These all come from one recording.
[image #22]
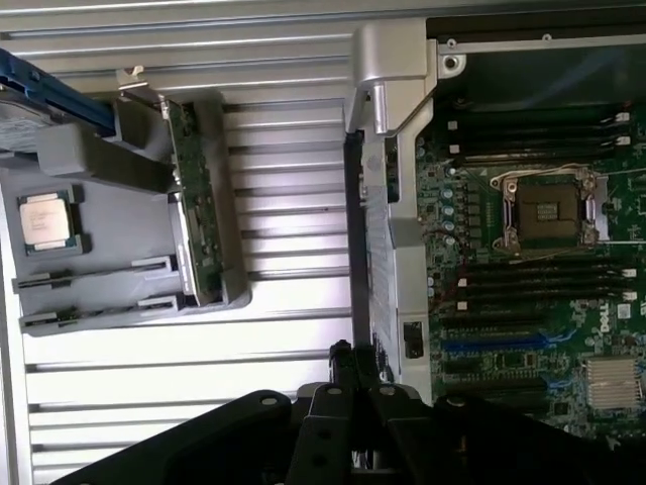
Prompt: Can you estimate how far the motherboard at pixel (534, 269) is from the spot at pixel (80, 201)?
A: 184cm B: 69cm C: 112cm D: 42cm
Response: D

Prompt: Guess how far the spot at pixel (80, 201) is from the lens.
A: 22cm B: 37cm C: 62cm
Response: B

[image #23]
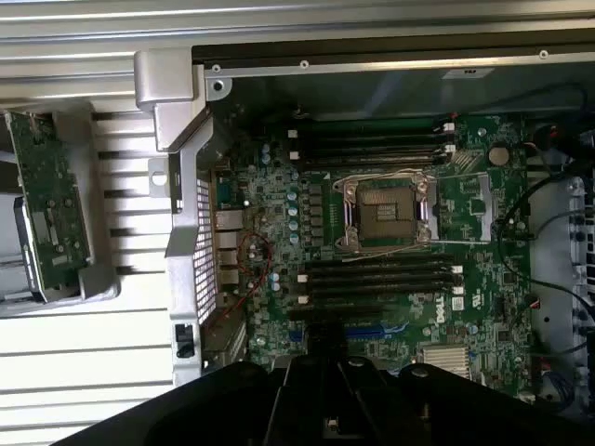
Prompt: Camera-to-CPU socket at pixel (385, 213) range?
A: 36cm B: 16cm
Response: A

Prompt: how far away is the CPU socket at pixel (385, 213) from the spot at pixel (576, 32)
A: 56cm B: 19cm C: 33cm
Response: B

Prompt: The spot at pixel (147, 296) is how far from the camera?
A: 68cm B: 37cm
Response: B

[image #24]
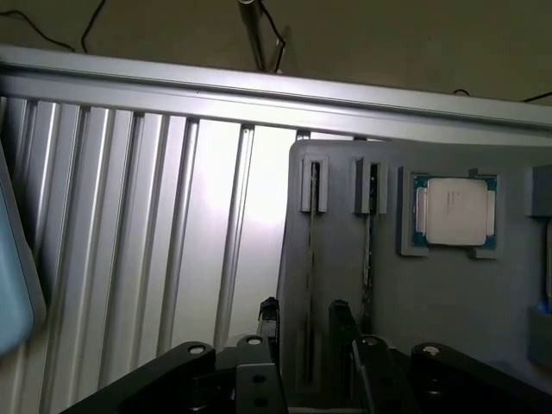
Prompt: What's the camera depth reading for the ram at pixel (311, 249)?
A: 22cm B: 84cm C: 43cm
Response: A

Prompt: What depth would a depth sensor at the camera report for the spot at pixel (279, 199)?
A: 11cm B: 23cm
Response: B

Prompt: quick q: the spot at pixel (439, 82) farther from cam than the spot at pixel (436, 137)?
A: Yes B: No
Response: A

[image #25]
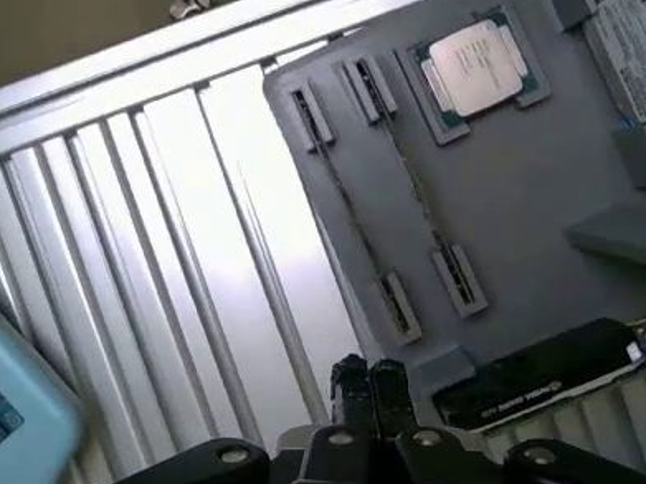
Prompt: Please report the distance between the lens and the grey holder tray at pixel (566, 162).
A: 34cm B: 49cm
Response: A

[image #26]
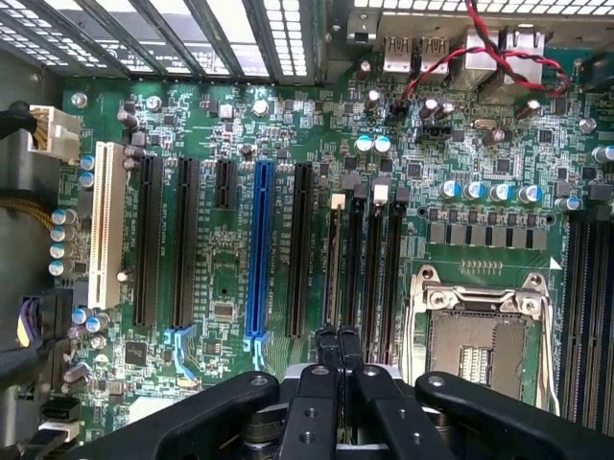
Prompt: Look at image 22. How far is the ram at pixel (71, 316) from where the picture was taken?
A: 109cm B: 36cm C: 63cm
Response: B

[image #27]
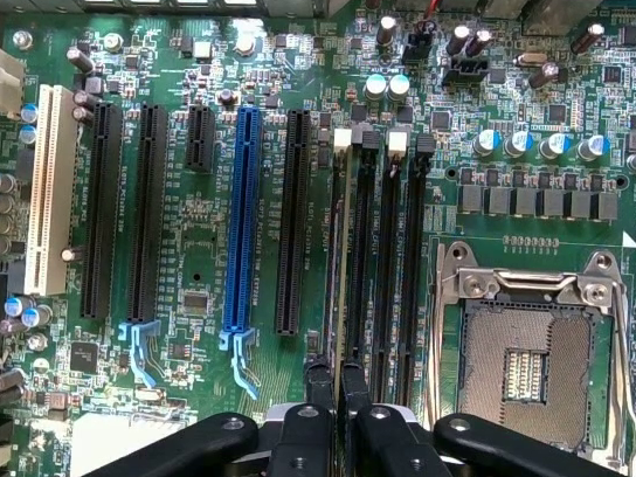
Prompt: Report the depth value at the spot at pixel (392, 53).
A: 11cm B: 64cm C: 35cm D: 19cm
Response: D

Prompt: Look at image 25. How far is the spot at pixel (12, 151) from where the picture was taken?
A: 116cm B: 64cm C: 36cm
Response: C

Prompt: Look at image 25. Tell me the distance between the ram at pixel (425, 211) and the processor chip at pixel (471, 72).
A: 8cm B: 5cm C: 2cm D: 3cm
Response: A

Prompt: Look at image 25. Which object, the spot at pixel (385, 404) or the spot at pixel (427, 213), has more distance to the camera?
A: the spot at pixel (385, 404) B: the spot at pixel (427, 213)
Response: B

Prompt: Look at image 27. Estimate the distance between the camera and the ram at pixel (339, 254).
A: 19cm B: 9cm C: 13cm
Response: A

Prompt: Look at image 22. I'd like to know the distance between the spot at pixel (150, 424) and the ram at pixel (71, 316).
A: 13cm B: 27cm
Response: A

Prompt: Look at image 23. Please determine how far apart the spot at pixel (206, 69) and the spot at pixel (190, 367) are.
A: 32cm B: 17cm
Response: B

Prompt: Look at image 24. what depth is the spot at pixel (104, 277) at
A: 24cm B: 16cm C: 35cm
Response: A

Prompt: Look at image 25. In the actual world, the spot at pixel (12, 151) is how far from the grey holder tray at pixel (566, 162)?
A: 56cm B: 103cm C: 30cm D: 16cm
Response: C

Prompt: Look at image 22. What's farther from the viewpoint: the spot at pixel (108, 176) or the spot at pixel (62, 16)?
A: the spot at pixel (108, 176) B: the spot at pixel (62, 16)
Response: B

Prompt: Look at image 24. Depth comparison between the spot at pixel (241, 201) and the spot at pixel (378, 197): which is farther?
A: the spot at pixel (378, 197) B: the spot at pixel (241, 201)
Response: B

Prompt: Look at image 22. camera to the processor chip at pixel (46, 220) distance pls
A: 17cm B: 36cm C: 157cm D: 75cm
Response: B

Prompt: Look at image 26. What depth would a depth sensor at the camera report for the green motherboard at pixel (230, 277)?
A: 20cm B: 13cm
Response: A

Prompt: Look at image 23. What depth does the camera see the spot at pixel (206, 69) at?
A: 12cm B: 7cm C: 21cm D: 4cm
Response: C

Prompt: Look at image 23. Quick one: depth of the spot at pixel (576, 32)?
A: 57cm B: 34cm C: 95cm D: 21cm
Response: D

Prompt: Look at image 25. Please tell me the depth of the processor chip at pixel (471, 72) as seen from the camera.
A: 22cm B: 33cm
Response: B

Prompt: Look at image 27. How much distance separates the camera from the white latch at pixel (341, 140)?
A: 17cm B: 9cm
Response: A

